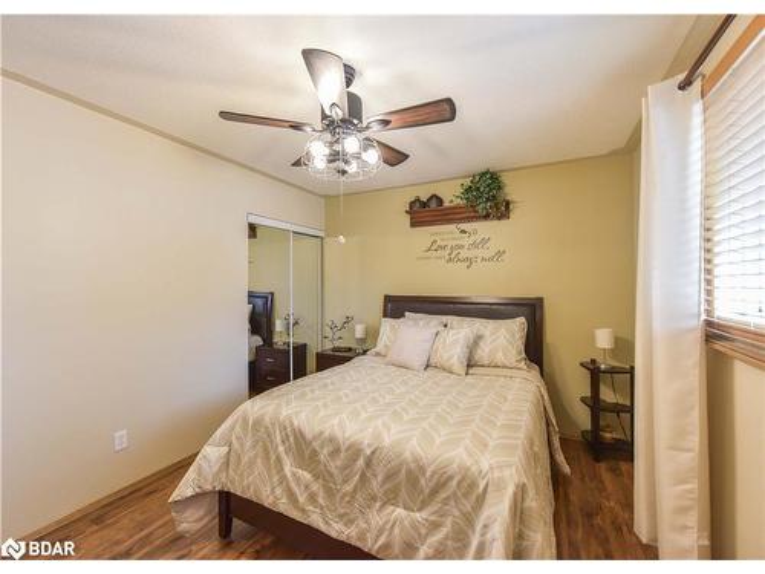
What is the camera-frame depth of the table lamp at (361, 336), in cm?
367.9
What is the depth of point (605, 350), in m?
2.563
